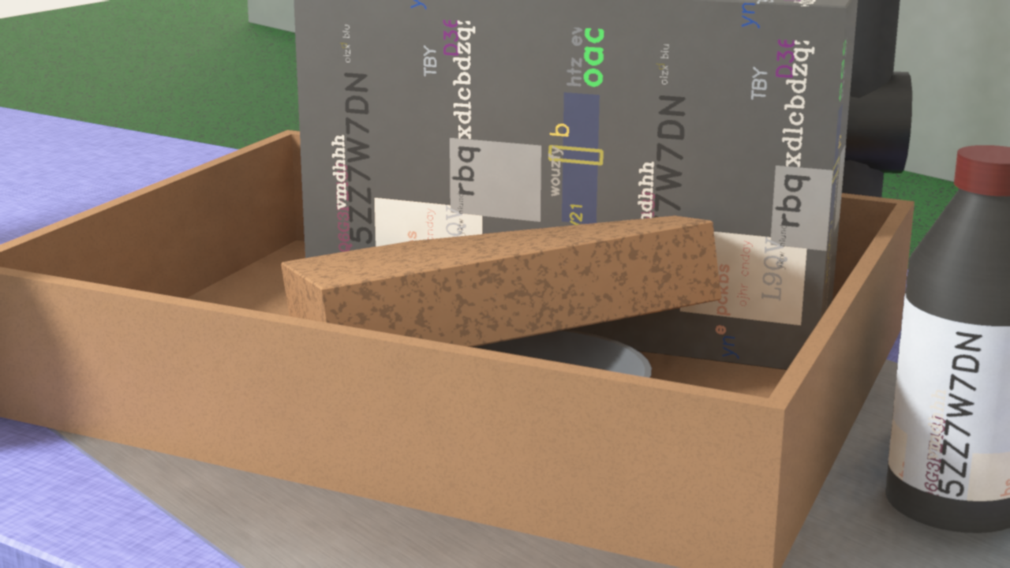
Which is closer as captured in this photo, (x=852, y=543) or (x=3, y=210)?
(x=852, y=543)

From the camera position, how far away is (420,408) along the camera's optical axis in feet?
1.960

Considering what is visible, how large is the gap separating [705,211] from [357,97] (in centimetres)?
19.7

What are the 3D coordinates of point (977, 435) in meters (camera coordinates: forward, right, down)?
(0.582, 0.190, 0.061)

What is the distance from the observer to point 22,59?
4.986 metres

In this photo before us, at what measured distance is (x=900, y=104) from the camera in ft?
2.715

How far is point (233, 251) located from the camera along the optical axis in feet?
2.917

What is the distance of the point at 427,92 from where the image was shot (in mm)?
765

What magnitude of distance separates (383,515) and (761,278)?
0.245 meters

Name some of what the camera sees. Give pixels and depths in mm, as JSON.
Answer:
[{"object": "box", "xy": [510, 280], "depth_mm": 674}]

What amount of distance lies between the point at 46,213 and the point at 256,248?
20.8 cm

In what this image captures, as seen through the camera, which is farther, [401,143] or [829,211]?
[401,143]

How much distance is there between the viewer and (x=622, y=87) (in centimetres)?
73.0

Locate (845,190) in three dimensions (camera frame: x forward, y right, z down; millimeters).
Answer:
(850, 201, -55)

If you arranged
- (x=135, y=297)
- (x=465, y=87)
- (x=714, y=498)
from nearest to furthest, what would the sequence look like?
(x=714, y=498) → (x=135, y=297) → (x=465, y=87)

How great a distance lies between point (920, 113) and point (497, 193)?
9.847ft

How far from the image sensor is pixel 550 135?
2.463ft

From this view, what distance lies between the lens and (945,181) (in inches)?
139.17
